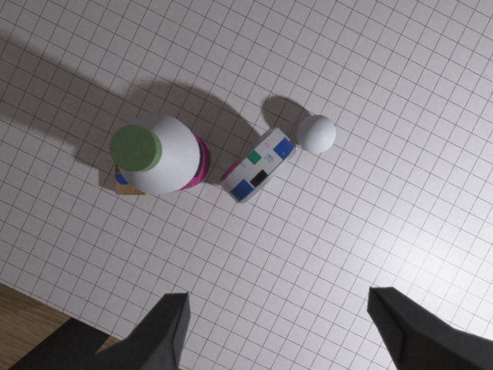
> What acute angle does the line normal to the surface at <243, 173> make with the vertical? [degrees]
about 23°
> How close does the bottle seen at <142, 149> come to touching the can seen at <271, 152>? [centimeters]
about 2 centimetres
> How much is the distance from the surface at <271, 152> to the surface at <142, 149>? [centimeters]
about 11 centimetres
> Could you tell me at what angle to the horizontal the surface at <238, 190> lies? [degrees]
about 49°
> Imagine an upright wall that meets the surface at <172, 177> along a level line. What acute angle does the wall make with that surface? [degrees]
about 33°
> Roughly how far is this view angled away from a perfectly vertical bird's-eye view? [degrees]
about 2°
